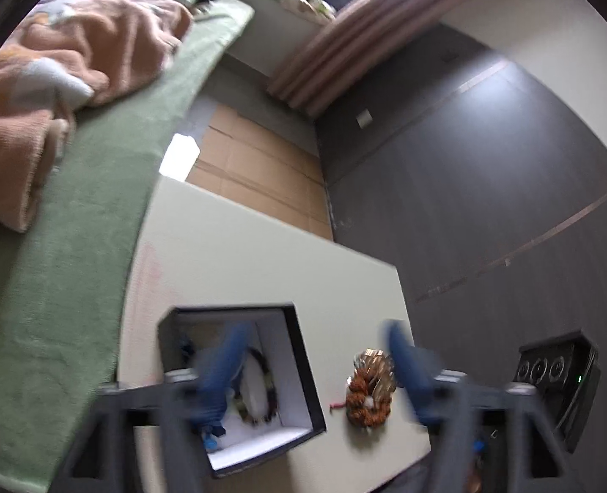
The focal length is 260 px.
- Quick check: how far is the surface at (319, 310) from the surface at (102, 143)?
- around 32.3cm
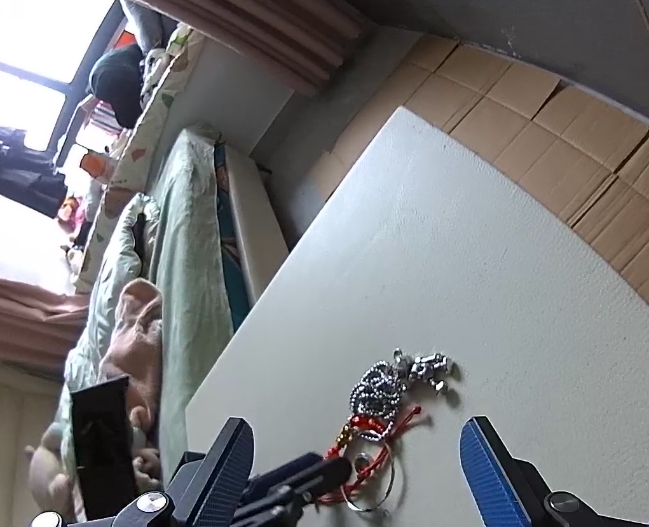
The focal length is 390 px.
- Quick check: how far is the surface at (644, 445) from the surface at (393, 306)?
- around 16.6cm
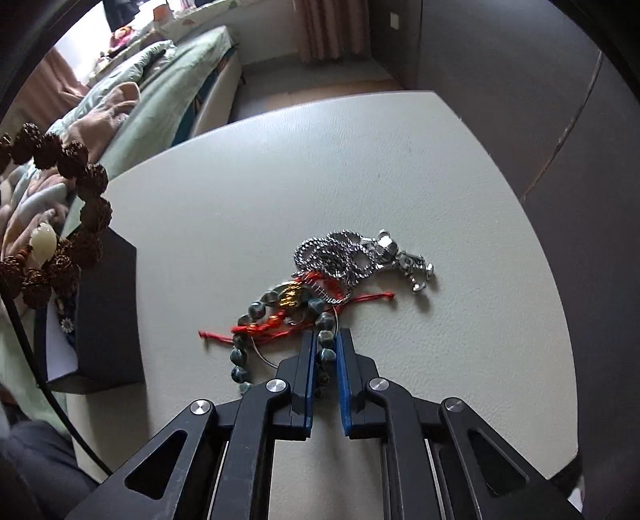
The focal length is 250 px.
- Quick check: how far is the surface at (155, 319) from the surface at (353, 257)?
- around 14.2cm
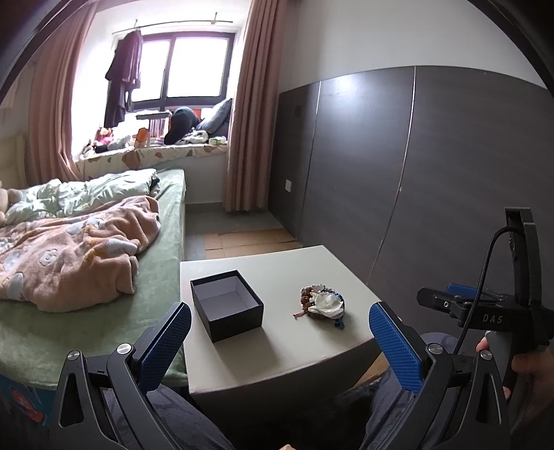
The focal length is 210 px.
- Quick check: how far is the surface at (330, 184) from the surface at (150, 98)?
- around 253.8cm
